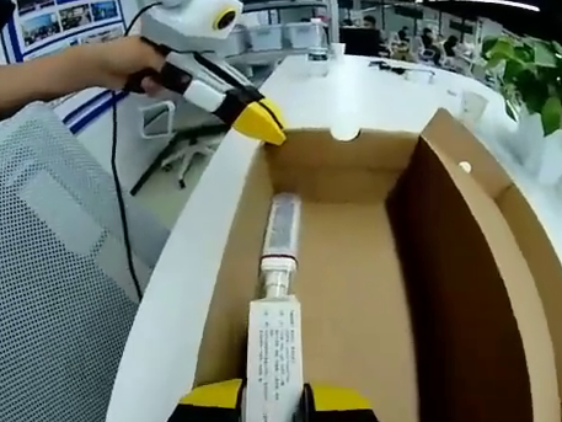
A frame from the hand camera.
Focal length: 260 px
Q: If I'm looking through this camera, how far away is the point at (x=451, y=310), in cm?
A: 14.2 cm.
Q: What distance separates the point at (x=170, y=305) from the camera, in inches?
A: 8.1 in.
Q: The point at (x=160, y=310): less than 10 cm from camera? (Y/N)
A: N.
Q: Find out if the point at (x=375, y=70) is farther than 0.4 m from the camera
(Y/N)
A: Y.
